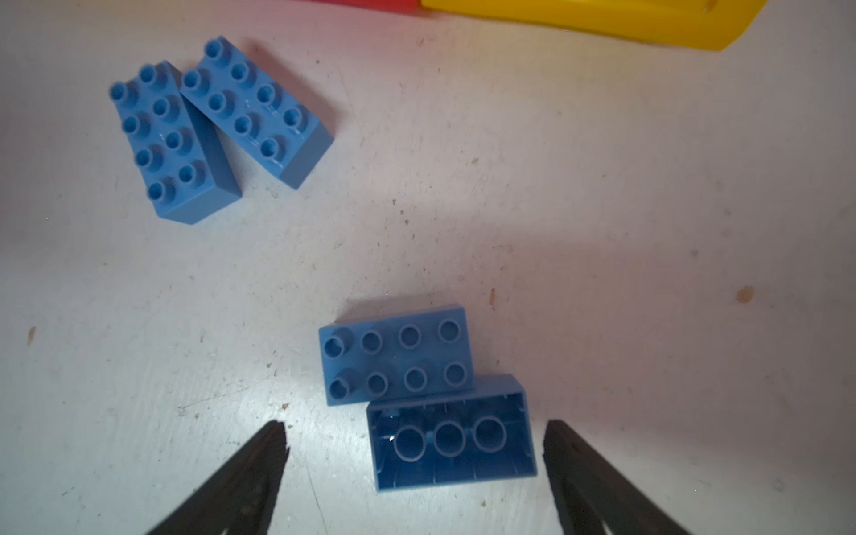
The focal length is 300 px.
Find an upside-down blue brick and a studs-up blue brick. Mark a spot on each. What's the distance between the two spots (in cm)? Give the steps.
Upside-down blue brick: pixel (451, 440), depth ≈ 12.3 cm
Studs-up blue brick: pixel (395, 355), depth ≈ 12.7 cm
Difference across the image ≈ 3.9 cm
Depth difference = 12.7 - 12.3 = 0.4 cm
Total distance = sqrt(difference across the image^2 + depth difference^2) = sqrt(3.9^2 + 0.4^2) = 3.9 cm
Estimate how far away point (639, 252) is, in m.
0.141
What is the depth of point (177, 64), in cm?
16.3
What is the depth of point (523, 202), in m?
0.146
